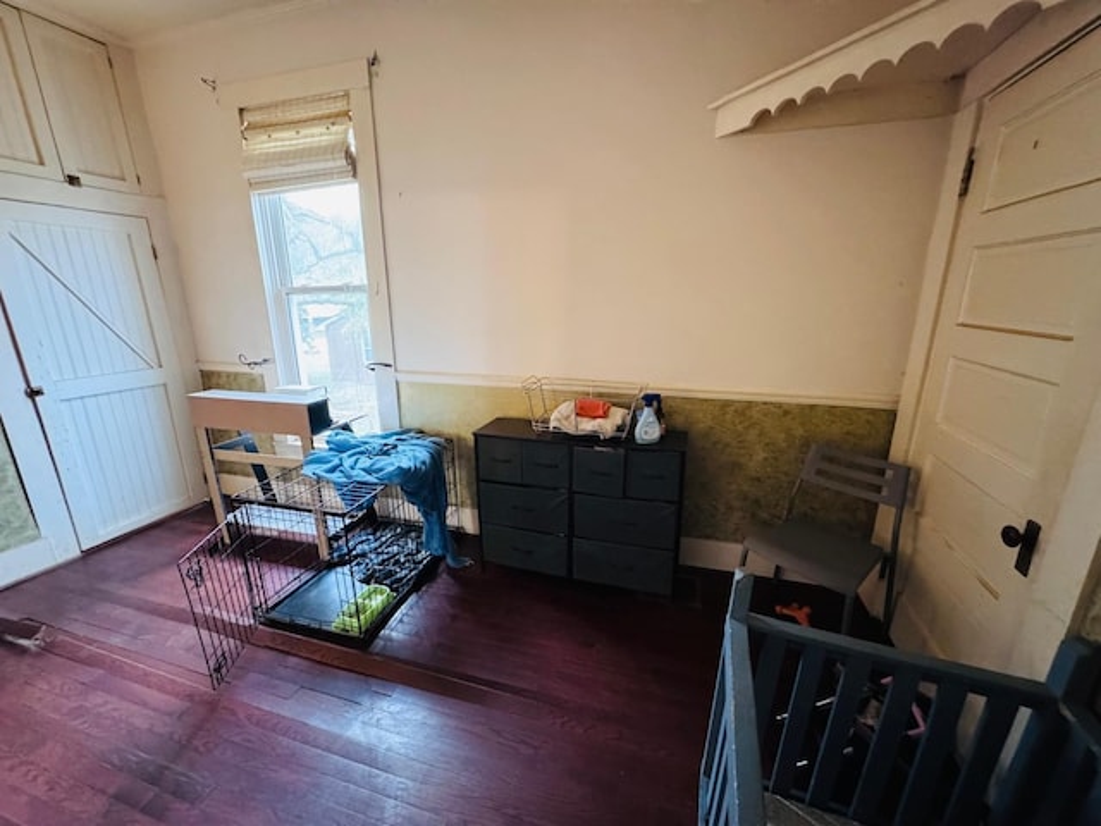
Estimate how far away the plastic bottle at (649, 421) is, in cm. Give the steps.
Endpoints: (648, 405), (648, 444)
Real size ≈ 17.7 cm
Apparent size = 444 - 405 = 39 px
Focal length ≈ 450 px
Depth = focal length × real size / apparent size = 450 × 17.7 / 39 = 204.2 cm
